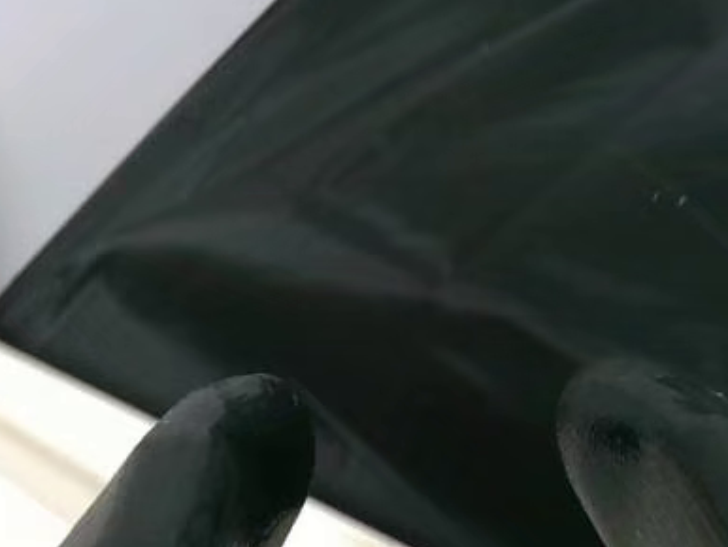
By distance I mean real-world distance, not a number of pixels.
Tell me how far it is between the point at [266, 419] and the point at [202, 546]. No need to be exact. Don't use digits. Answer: Two centimetres
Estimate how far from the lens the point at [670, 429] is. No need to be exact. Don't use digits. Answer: Seven centimetres
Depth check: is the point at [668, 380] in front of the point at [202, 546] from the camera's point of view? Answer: No
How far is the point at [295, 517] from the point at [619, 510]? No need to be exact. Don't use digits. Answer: Four centimetres
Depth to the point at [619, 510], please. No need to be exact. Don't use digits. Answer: Eight centimetres
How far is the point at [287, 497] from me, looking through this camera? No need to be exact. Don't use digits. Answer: Nine centimetres
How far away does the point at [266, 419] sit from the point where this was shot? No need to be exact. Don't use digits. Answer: Eight centimetres
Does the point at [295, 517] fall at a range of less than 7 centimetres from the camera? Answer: No
